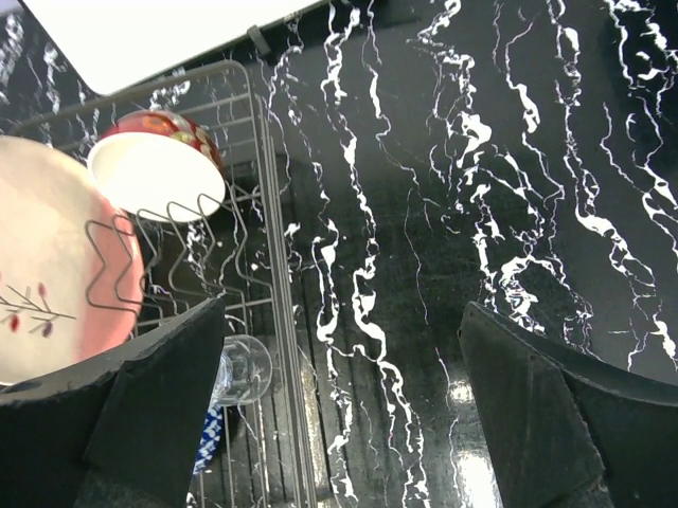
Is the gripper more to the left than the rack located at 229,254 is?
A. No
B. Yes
A. No
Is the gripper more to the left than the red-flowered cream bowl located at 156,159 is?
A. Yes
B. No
B. No
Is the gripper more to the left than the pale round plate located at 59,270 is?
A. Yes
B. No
B. No
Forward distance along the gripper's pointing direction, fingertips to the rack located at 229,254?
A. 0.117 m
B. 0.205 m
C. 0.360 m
B. 0.205 m
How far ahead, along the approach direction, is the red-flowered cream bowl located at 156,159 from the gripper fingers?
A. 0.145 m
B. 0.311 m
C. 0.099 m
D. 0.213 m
D. 0.213 m
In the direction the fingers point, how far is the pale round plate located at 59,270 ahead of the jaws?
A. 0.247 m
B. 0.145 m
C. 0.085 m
B. 0.145 m
